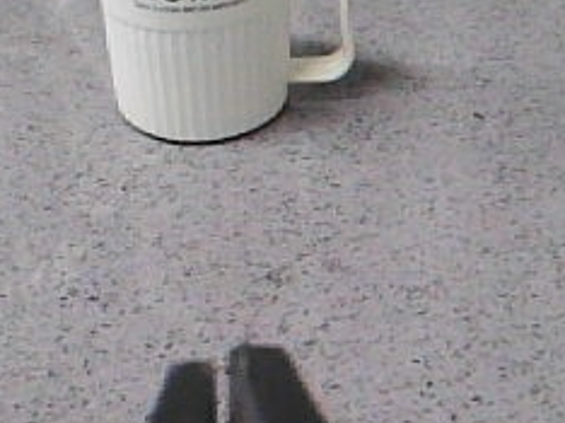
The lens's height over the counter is 0.257 meters.
